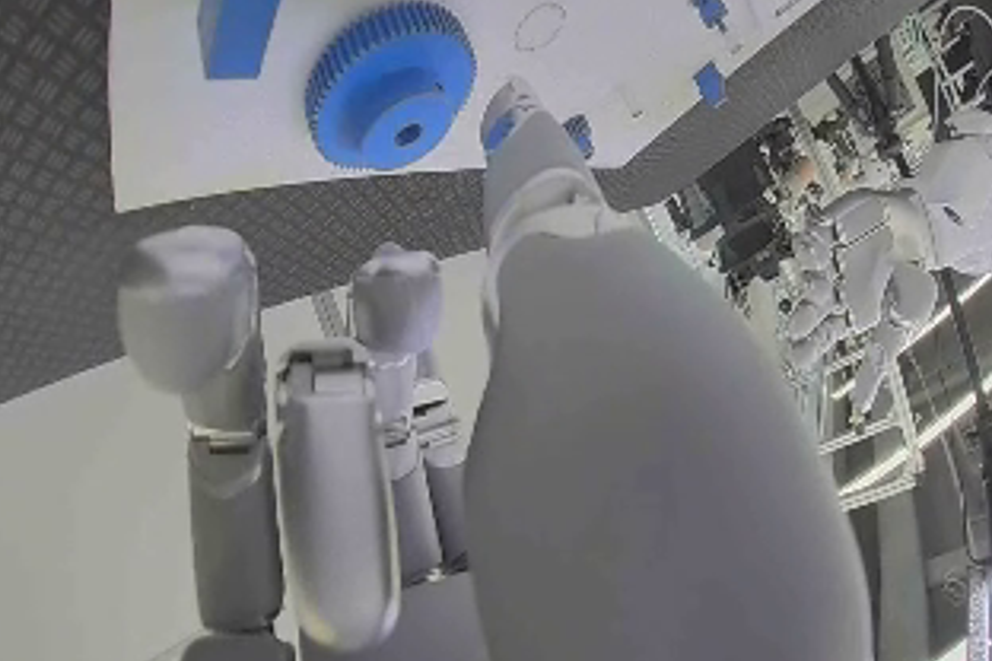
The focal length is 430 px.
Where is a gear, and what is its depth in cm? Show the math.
Pixel: (392, 87)
Opposite edges: (337, 167), (437, 8)
Size in the image = sqrt((437 - 337)^2 + (167 - 8)^2) = 188 px
Real size: about 5.3 cm
Depth = focal length * real size / size in the image = 430 * 5.3 / 188 = 12.1 cm
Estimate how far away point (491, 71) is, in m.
0.167
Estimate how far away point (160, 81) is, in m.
0.084
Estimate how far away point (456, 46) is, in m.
0.125
